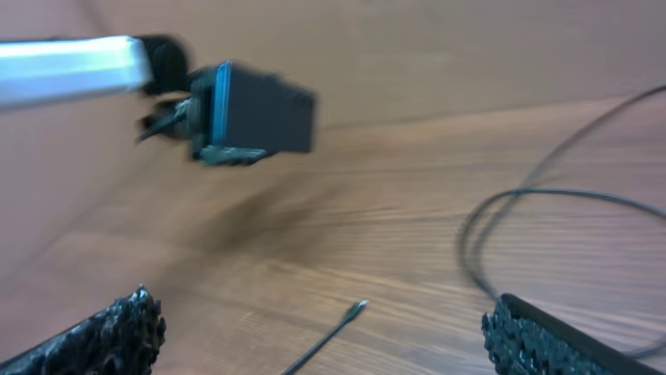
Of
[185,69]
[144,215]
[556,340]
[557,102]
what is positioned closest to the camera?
[556,340]

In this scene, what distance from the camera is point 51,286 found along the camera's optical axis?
65.4 cm

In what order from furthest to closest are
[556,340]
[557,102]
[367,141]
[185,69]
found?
[367,141] → [557,102] → [185,69] → [556,340]

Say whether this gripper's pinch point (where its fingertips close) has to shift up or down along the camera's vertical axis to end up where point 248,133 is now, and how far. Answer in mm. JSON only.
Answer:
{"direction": "up", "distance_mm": 84}

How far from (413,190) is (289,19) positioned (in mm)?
412

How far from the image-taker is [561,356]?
6.8 cm

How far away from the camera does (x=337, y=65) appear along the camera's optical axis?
66.8 cm

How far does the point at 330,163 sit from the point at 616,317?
46.7 cm

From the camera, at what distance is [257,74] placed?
31.6 centimetres

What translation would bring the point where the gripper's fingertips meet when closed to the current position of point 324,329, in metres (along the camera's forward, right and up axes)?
(0.275, -0.006, -0.123)

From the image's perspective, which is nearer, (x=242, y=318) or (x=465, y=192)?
(x=242, y=318)

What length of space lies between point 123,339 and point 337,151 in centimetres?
61.5

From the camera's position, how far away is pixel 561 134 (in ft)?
1.591

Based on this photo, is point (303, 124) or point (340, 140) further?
point (340, 140)

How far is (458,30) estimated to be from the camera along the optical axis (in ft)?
1.766

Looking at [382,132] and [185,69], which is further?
[382,132]

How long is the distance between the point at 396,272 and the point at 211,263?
0.302 m

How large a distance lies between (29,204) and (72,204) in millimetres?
89

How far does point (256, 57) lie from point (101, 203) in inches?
23.32

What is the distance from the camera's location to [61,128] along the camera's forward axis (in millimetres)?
862

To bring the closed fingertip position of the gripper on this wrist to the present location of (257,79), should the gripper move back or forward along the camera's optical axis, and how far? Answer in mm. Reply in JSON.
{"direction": "forward", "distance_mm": 222}

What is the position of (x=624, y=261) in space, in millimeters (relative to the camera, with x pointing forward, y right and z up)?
(315, 278, -72)

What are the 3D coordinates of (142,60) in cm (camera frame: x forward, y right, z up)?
(37.3, -21.0, 13.9)

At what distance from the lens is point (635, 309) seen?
0.925 feet

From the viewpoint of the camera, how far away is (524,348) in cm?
8.0

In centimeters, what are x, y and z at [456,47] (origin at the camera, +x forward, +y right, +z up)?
(55.5, 20.9, 22.9)

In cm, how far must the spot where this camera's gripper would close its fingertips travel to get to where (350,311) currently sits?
29.8
